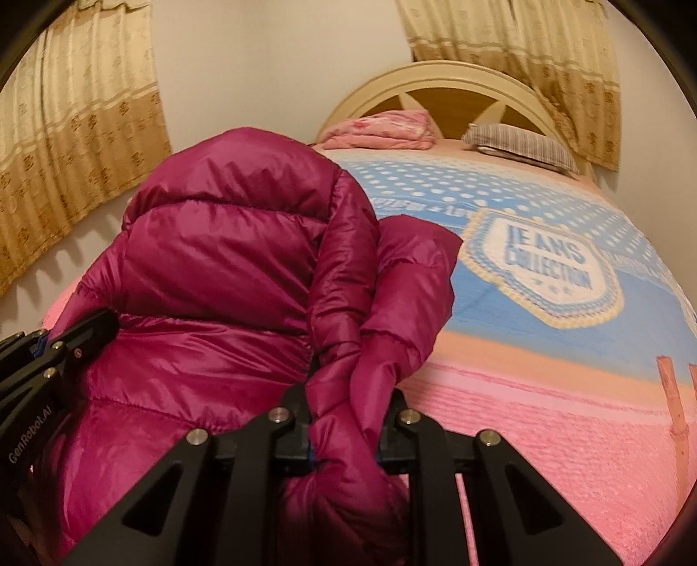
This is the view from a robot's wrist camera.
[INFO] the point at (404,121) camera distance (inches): 47
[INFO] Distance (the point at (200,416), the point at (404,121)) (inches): 61
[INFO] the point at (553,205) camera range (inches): 21
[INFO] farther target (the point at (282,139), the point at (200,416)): point at (282,139)
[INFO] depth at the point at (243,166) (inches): 5
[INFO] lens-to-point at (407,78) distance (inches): 47
